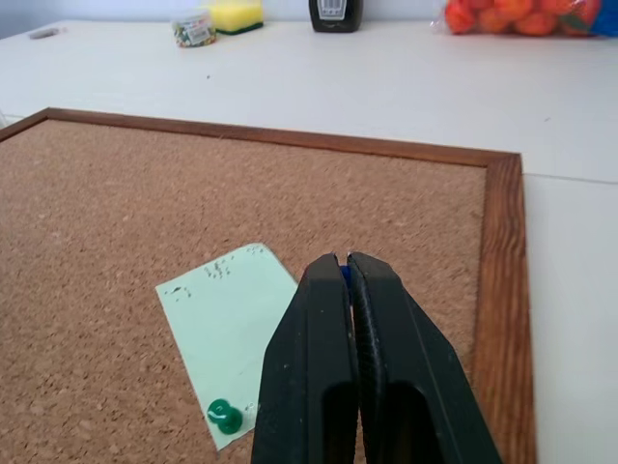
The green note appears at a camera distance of 14 cm.
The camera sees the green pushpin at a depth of 11 cm.
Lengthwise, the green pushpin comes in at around 1 cm.
